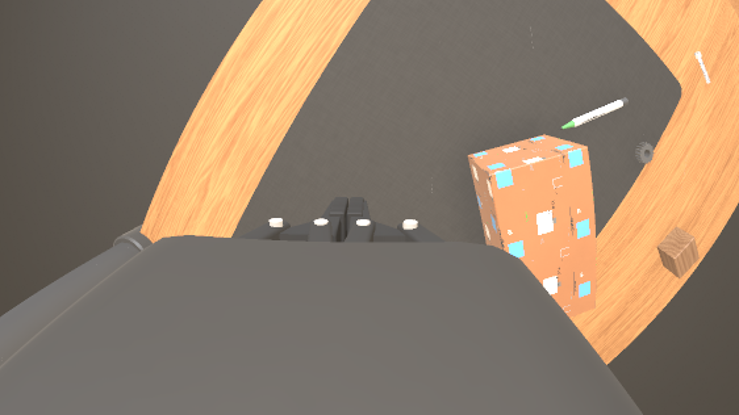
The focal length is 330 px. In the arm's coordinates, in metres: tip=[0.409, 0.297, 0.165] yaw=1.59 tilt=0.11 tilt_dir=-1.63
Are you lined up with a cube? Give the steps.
Cube: at (679, 251)
Going straight down, the gripper lands at: (382, 157)
Offset right in the image: about 0.357 m
Offset up in the image: about -0.090 m
Image right, in the arm's axes = (cos(yaw), sin(yaw)) = (cos(1.59), sin(1.59)) = (-0.019, 1.000)
Image up, in the arm's axes = (-sin(yaw), cos(yaw)) = (-1.000, -0.019)
Move = offset right * image right + offset up * image up = 0.357 * (-0.019, 1.000) + (-0.090) * (-1.000, -0.019) = (0.083, 0.359) m
Target = tip + move = (0.409, 0.297) + (0.083, 0.359) = (0.492, 0.656) m
Distance to move = sqrt(0.083^2 + 0.359^2) = 0.368 m
Lined up (within 0.02 m)? 0.368 >= 0.02, so no
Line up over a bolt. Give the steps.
Bolt: at (701, 63)
Going straight down, the gripper lands at: (382, 157)
Offset right in the image: about 0.390 m
Offset up in the image: about 0.134 m
Image right, in the arm's axes = (cos(yaw), sin(yaw)) = (cos(1.59), sin(1.59)) = (-0.019, 1.000)
Image up, in the arm's axes = (-sin(yaw), cos(yaw)) = (-1.000, -0.019)
Move = offset right * image right + offset up * image up = 0.390 * (-0.019, 1.000) + 0.134 * (-1.000, -0.019) = (-0.141, 0.387) m
Target = tip + move = (0.409, 0.297) + (-0.141, 0.387) = (0.268, 0.684) m
Distance to move = sqrt((-0.141)^2 + 0.387^2) = 0.412 m
Lined up already (within 0.02 m)? 0.412 >= 0.02, so no
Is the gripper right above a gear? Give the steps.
Gear: at (644, 152)
Going straight down, the gripper lands at: (382, 157)
Offset right in the image: about 0.293 m
Offset up in the image: about 0.017 m
Image right, in the arm's axes = (cos(yaw), sin(yaw)) = (cos(1.59), sin(1.59)) = (-0.019, 1.000)
Image up, in the arm's axes = (-sin(yaw), cos(yaw)) = (-1.000, -0.019)
Move = offset right * image right + offset up * image up = 0.293 * (-0.019, 1.000) + 0.017 * (-1.000, -0.019) = (-0.023, 0.293) m
Target = tip + move = (0.409, 0.297) + (-0.023, 0.293) = (0.386, 0.590) m
Distance to move = sqrt((-0.023)^2 + 0.293^2) = 0.294 m
Lined up (within 0.02 m)? 0.294 >= 0.02, so no
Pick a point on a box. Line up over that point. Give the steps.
Box: at (542, 213)
Going straight down, the gripper lands at: (382, 157)
Offset right in the image: about 0.126 m
Offset up in the image: about -0.023 m
Image right, in the arm's axes = (cos(yaw), sin(yaw)) = (cos(1.59), sin(1.59)) = (-0.019, 1.000)
Image up, in the arm's axes = (-sin(yaw), cos(yaw)) = (-1.000, -0.019)
Move = offset right * image right + offset up * image up = 0.126 * (-0.019, 1.000) + (-0.023) * (-1.000, -0.019) = (0.021, 0.126) m
Target = tip + move = (0.409, 0.297) + (0.021, 0.126) = (0.430, 0.423) m
Distance to move = sqrt(0.021^2 + 0.126^2) = 0.128 m
Lined up already (within 0.02 m)? 0.128 >= 0.02, so no
